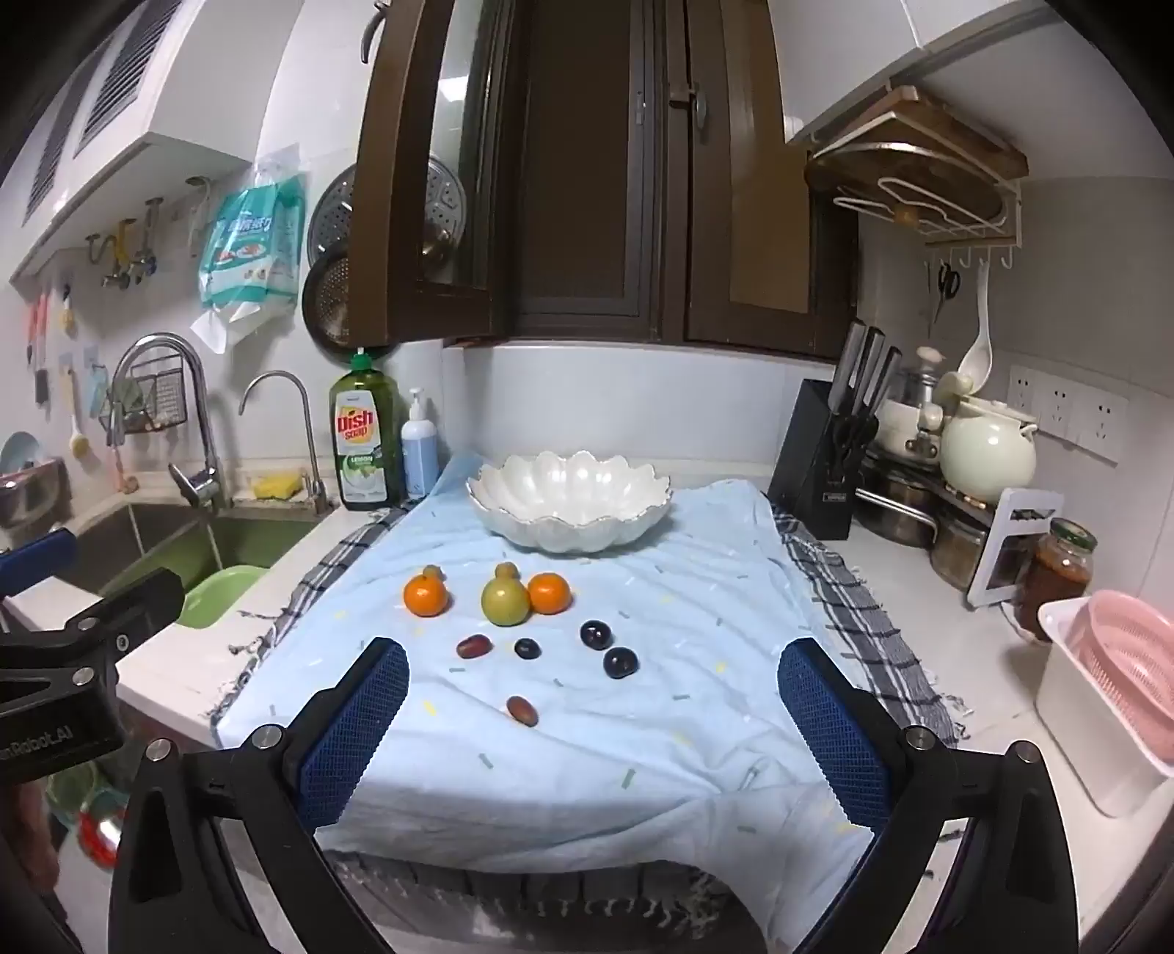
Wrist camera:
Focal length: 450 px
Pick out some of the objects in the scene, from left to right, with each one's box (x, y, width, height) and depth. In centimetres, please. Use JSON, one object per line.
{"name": "green dish soap bottle", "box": [329, 348, 76, 162], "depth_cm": 62.5}
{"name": "orange fruit", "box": [403, 565, 46, 52], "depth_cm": 42.7}
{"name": "white scalloped bowl", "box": [467, 451, 204, 102], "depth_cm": 71.0}
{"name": "green round fruit", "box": [481, 577, 50, 50], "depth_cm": 42.1}
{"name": "orange fruit", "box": [528, 572, 44, 43], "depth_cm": 44.5}
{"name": "dark purple grape", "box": [580, 620, 33, 31], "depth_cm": 40.0}
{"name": "dark purple grape", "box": [604, 647, 35, 33], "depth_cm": 36.3}
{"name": "black knife block", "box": [768, 379, 91, 161], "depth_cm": 63.4}

